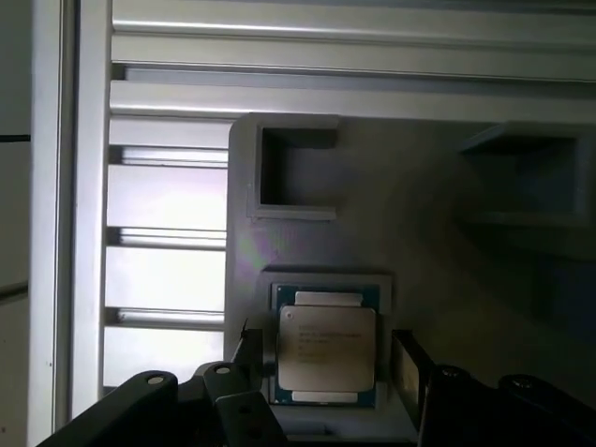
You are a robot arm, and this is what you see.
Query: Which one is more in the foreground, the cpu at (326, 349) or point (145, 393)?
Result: Point (145, 393)
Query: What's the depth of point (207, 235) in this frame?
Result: About 18.0 cm
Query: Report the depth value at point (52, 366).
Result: About 18.1 cm
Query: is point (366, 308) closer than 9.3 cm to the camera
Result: No
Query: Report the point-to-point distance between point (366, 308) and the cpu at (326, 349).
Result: About 2.5 cm
